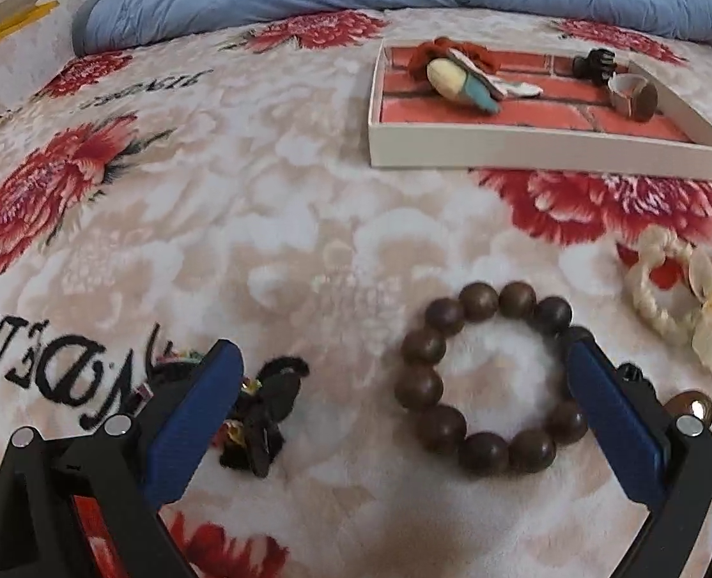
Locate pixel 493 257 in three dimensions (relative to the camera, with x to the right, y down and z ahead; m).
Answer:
(0.076, -0.016, 0.209)

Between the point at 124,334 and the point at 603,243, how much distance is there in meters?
0.287

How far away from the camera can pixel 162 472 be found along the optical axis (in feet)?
0.227

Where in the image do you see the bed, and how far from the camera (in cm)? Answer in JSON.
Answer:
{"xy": [274, 222], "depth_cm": 23.9}

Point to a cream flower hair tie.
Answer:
(681, 295)

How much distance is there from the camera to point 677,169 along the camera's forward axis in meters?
0.229

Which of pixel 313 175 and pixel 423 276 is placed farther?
pixel 313 175

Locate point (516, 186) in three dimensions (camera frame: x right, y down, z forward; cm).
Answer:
(10.8, -6.8, 24.5)

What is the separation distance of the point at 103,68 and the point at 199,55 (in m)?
0.338

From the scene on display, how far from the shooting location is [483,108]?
290 mm

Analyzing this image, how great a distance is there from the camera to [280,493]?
0.139 meters

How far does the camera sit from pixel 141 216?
259 mm

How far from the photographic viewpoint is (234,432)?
0.483 feet

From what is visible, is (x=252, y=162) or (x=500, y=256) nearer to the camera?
(x=500, y=256)

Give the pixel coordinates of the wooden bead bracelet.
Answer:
[489, 378]

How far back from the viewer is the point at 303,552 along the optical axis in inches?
4.82

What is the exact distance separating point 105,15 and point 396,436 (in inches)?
42.38

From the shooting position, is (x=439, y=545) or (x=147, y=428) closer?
(x=147, y=428)

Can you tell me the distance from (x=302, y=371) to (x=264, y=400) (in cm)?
2.8

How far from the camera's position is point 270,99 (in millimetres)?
368
